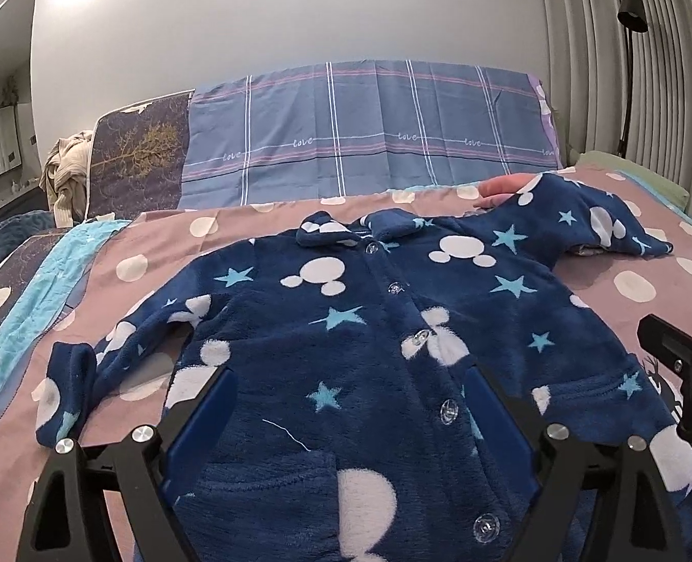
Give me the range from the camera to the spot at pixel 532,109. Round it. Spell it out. One hundred three centimetres
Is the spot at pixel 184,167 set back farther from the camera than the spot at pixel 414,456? Yep
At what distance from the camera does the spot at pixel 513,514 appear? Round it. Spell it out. Twelve centimetres
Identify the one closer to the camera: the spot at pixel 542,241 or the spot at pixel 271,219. The spot at pixel 542,241
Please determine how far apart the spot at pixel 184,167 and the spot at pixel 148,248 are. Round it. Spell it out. Fifty-five centimetres
